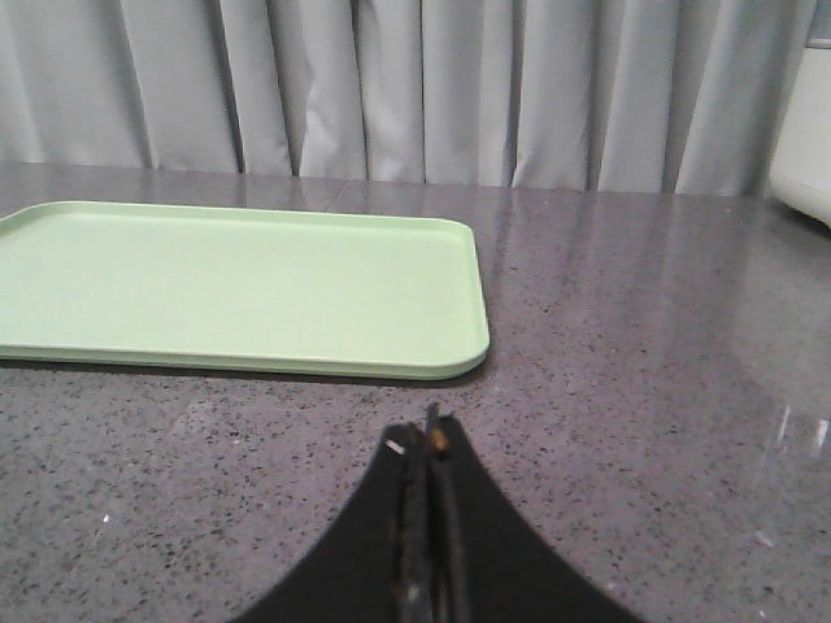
The off-center distance of the light-green tray at (x=229, y=288) from the gripper centerline is twelve centimetres left.
The picture puts the light-green tray at (x=229, y=288) at a depth of forty-two centimetres.
